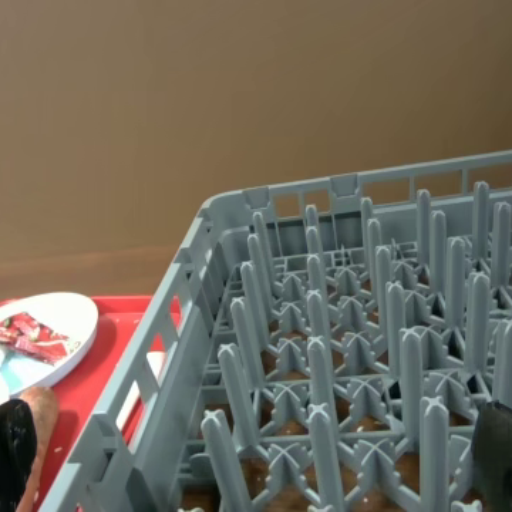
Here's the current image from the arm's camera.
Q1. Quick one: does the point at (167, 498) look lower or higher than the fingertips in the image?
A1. In the image, the point at (167, 498) appears lower than the fingertips.

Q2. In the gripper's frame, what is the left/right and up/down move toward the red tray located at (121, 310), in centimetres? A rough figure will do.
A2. The gripper should go 15 cm left and 20 cm down.

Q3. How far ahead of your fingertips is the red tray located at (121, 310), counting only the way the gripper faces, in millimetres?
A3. Looks like 367 mm.

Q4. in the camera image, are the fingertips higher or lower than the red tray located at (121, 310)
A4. In the camera image, the fingertips appear lower than the red tray located at (121, 310).

